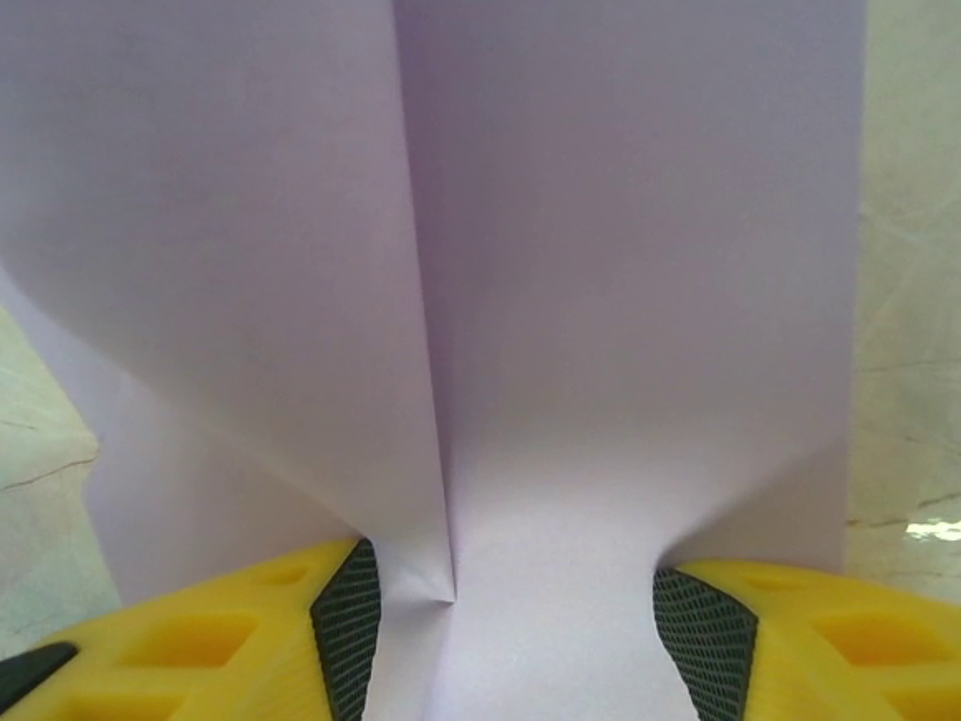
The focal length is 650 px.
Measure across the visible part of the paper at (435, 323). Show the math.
Physical span ~ 8.5 cm
Endpoints: (62, 323), (850, 323)
Apparent span = 850 - 62 = 788 px
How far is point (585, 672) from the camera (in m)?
0.097
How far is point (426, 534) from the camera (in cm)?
8.6
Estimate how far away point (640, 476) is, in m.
0.074
